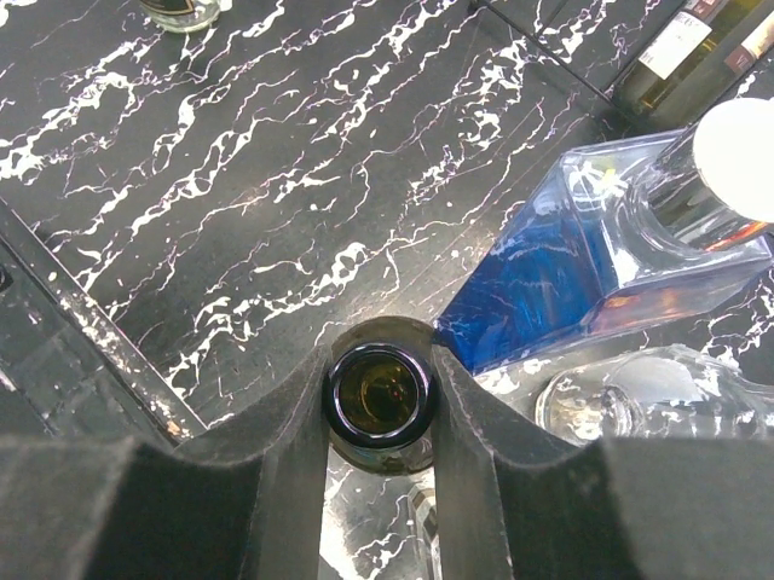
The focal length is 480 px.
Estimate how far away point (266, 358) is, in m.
0.40
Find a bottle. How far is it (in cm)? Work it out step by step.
Pixel: (714, 39)
Edges: (668, 25), (729, 86)
Apparent span = √((729 − 668)² + (86 − 25)²) = 86 px
Real span ≈ 7.3 cm
Depth = focal length × real span ÷ apparent span = 480 × 7.3 ÷ 86 = 40.7 cm
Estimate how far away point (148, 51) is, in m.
0.47
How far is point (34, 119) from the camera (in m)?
0.45
